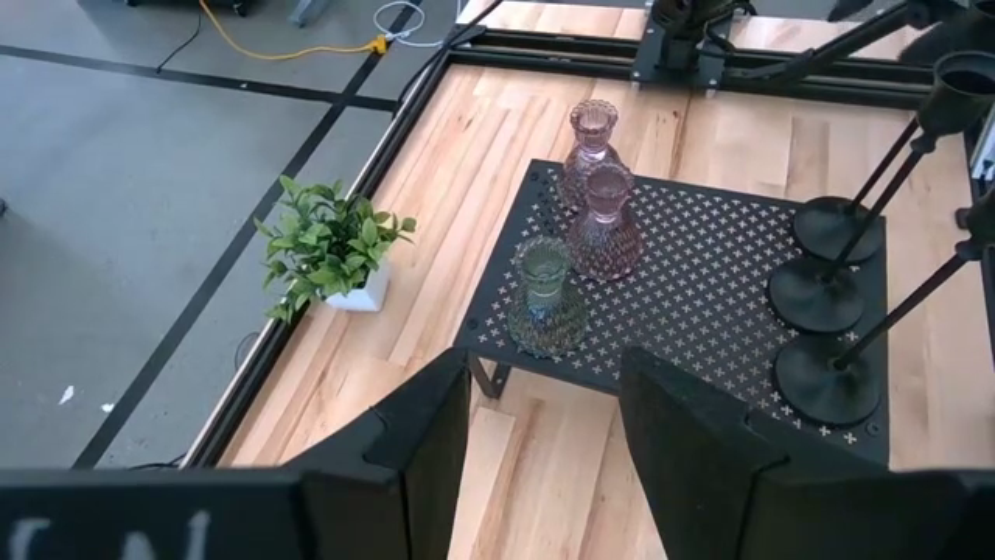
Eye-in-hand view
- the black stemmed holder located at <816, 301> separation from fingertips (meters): 0.370
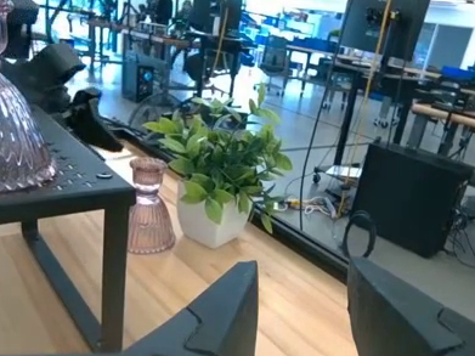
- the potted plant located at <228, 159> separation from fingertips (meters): 0.315
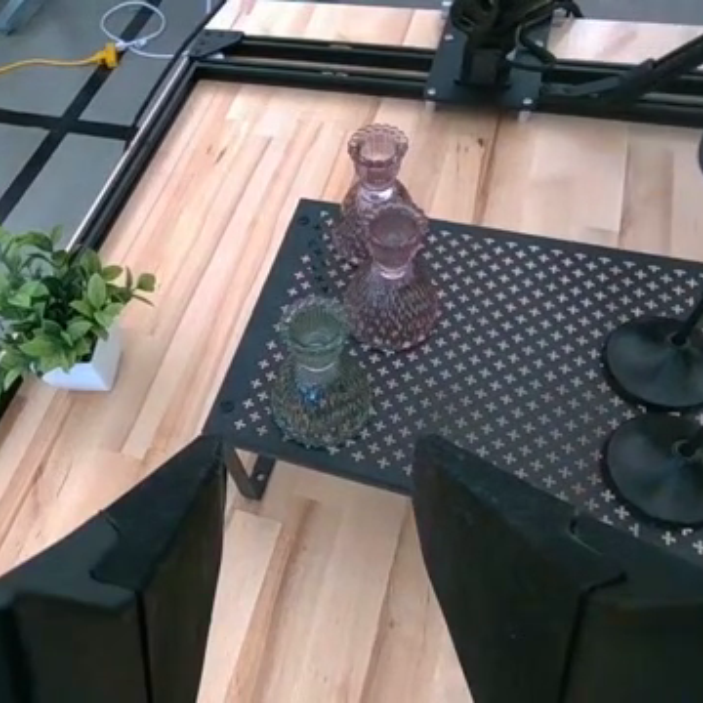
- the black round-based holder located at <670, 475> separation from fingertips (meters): 0.333
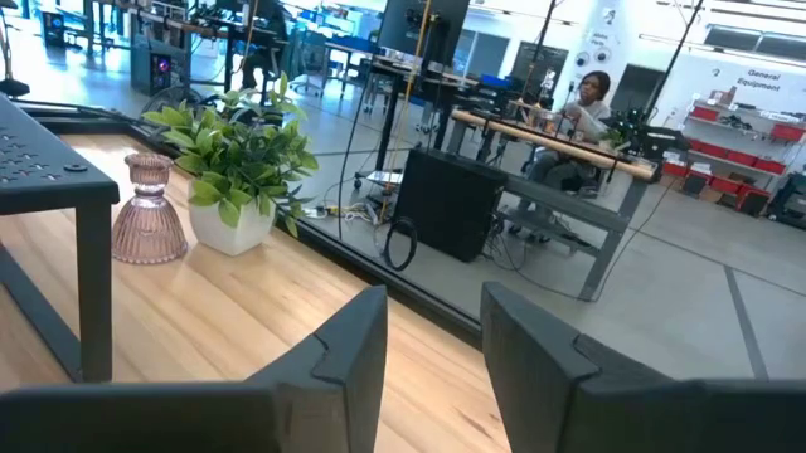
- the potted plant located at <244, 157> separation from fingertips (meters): 0.328
